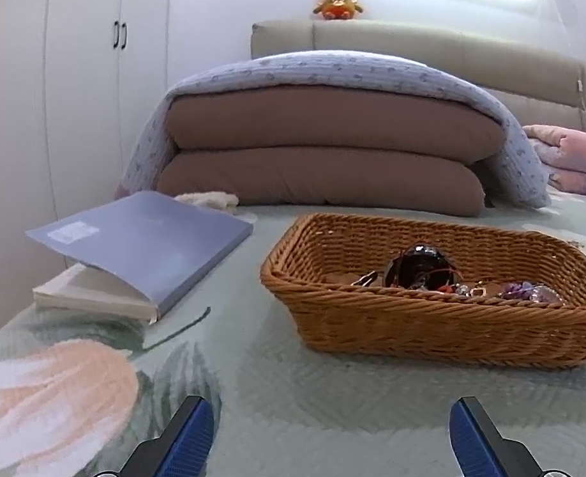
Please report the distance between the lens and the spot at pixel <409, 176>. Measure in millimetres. roughly 677 millimetres
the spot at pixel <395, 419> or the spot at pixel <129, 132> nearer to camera the spot at pixel <395, 419>
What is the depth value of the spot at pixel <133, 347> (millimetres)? roughly 290 millimetres
